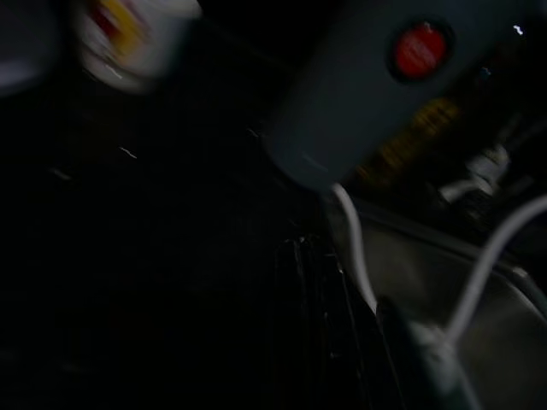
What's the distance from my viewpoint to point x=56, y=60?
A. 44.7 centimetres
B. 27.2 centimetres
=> B. 27.2 centimetres
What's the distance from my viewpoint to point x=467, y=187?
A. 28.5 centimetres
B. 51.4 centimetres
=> B. 51.4 centimetres
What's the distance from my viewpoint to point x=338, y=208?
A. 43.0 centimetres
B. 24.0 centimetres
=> A. 43.0 centimetres
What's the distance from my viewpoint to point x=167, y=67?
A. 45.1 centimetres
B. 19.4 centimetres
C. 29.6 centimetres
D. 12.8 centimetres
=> C. 29.6 centimetres
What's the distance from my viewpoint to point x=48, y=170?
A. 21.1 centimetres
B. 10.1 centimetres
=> A. 21.1 centimetres
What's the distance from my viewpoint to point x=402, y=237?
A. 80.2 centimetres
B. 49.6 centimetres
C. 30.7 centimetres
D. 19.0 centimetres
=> B. 49.6 centimetres
